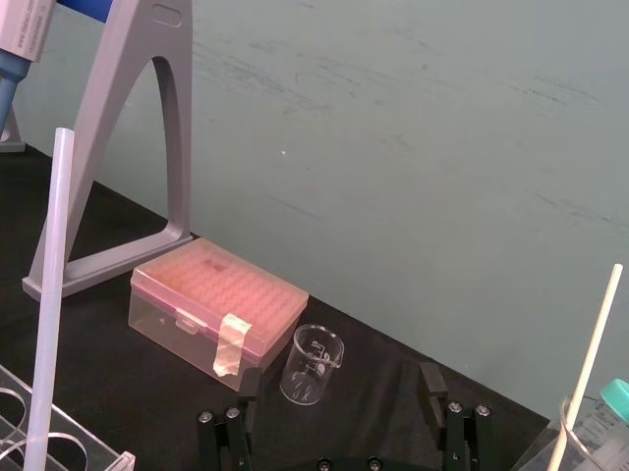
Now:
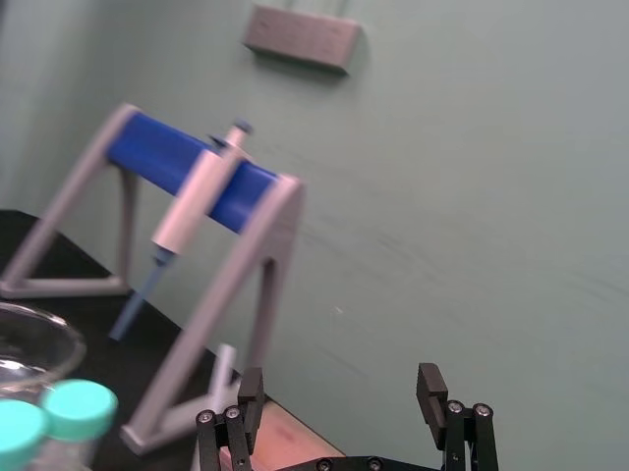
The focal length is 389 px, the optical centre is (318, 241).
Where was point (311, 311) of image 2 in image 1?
[254, 159]
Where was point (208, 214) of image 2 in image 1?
[58, 1]
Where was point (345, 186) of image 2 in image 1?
out of view
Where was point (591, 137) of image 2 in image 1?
out of view
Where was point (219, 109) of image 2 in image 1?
out of view
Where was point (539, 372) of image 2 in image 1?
[491, 193]
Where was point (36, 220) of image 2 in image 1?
out of view
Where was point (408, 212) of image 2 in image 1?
[352, 26]
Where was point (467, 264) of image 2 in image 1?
[420, 84]
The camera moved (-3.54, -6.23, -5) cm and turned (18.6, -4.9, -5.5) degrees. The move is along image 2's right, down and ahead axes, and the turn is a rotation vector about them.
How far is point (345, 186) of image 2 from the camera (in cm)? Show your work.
Match in image 1: out of view, so can't triangulate
Depth by eye ≈ 74.8 cm
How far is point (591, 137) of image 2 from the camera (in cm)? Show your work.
Match in image 1: out of view, so can't triangulate
Depth by eye ≈ 57.3 cm
